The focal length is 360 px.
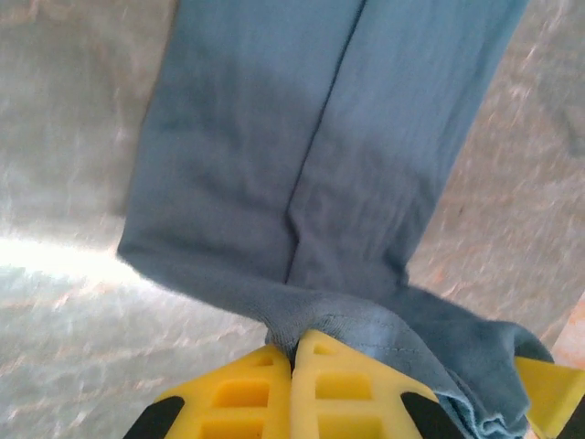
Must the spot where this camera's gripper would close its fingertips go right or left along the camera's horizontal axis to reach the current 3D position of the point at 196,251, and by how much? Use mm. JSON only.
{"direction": "left", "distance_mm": 50}

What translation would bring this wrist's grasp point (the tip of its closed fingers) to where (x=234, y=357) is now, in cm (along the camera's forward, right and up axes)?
(14.4, -3.7, -5.6)

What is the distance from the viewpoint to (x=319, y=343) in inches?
3.39

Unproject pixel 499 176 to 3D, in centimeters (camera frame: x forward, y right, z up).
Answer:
(31.0, 18.4, 3.8)

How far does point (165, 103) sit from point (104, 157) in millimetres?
37

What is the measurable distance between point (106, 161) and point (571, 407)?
232 millimetres

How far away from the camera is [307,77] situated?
19.3 centimetres

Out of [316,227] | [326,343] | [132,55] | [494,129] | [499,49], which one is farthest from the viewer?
[494,129]

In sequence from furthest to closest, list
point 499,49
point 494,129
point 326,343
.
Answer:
point 494,129, point 499,49, point 326,343

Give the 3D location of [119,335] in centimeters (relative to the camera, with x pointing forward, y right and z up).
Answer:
(19.3, -9.1, -6.2)

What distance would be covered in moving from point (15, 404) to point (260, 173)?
6.75 inches

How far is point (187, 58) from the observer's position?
0.162m

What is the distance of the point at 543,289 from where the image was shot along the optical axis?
43.6 centimetres

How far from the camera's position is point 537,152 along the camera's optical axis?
1.066ft

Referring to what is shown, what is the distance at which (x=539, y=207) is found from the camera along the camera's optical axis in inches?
14.22

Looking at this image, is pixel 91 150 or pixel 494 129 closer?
pixel 91 150

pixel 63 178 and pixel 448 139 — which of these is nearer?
pixel 63 178

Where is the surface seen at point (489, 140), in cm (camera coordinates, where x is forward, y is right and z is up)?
(28.6, 16.1, 6.4)

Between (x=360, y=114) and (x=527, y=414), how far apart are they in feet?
0.574

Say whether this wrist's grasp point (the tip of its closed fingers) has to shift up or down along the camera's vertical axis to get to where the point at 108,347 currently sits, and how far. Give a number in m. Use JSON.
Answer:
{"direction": "down", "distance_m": 0.034}

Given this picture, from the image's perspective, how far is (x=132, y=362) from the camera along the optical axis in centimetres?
20.3

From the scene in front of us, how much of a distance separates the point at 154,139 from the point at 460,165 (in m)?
0.227

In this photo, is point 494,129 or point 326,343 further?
point 494,129

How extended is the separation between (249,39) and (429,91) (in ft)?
0.425

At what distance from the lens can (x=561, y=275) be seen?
0.448 m

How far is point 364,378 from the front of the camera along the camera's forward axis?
0.231 ft

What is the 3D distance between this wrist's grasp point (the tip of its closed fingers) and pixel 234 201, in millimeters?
117
